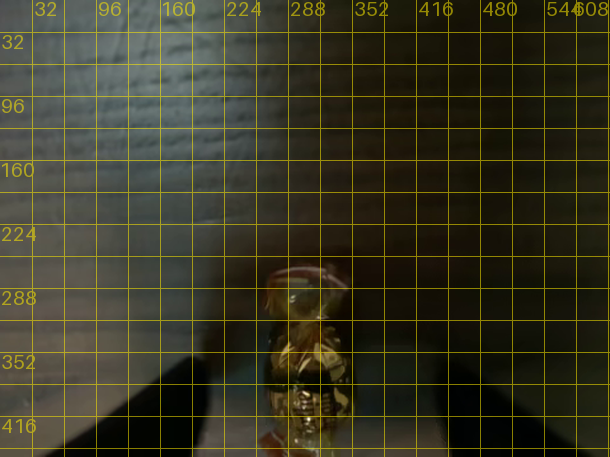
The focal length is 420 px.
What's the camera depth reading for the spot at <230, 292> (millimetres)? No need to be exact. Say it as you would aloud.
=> Ninety-one millimetres
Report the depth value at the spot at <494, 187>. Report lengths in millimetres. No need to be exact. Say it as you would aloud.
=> Seventy-nine millimetres
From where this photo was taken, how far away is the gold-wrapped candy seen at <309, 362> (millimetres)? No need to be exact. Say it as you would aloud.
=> Eighty-four millimetres
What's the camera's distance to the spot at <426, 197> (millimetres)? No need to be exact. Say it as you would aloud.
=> Eighty-one millimetres
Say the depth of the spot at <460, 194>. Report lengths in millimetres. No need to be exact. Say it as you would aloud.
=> Eighty millimetres
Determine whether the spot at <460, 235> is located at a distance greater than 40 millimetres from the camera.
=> Yes
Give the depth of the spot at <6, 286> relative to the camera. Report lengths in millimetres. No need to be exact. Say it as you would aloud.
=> Ninety-four millimetres
